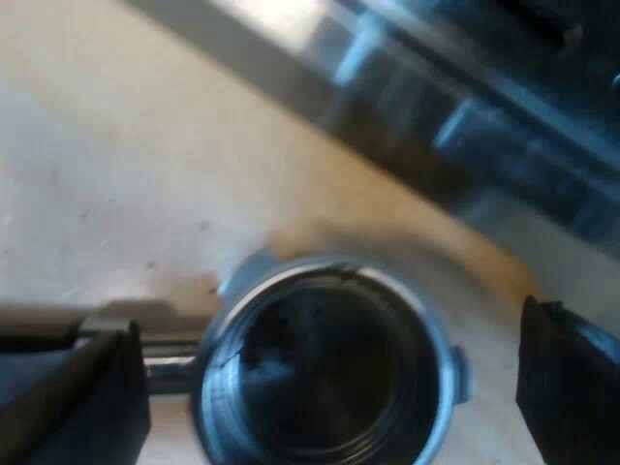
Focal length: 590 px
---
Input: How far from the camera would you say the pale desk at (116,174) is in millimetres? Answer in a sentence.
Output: I'd say 164 mm.
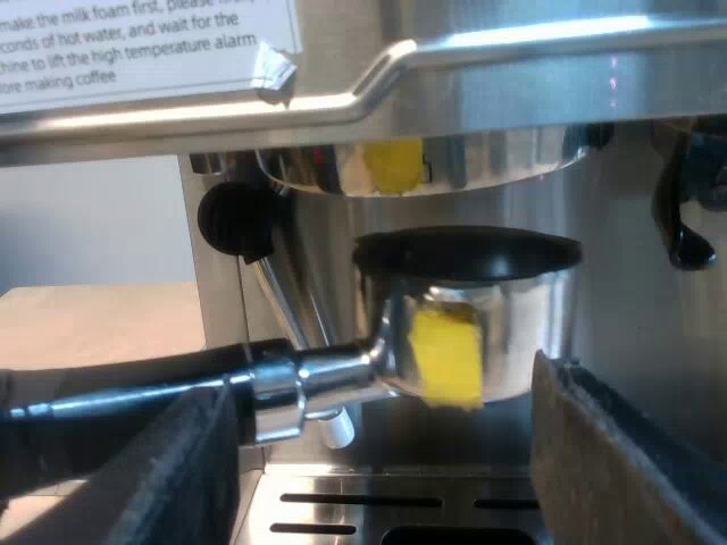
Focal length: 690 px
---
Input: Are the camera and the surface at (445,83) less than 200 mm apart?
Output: Yes.
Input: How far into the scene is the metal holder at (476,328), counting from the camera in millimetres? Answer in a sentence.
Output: That's 181 mm.
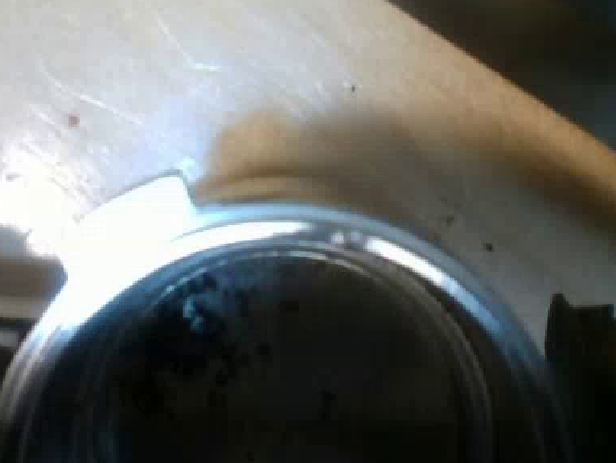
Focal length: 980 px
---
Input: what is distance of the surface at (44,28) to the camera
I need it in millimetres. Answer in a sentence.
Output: The camera is 128 mm from the surface at (44,28).
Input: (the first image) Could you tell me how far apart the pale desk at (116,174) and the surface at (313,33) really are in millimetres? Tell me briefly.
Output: roughly 74 mm
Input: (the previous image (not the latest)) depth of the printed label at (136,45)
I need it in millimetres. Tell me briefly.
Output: 129 mm.
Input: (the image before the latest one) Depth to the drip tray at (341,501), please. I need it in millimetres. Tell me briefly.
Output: About 289 mm.
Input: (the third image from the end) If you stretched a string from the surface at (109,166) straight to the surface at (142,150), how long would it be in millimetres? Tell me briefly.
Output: Estimated: 10 mm.
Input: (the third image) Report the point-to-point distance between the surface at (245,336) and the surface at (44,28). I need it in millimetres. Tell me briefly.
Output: About 48 mm.
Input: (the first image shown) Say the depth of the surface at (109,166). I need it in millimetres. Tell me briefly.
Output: Maybe 164 mm.
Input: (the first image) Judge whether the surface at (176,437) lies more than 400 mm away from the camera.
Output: No.
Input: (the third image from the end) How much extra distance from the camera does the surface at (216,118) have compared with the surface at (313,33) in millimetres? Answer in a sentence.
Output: The surface at (216,118) is farther by 44 mm.
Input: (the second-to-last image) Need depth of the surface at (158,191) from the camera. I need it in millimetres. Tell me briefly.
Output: Roughly 843 mm.
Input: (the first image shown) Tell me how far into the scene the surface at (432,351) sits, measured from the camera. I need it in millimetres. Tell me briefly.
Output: Close to 145 mm.
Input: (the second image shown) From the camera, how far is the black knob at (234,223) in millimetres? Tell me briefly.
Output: Roughly 248 mm from the viewpoint.
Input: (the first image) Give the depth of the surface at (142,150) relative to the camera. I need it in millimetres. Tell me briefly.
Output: Close to 164 mm.
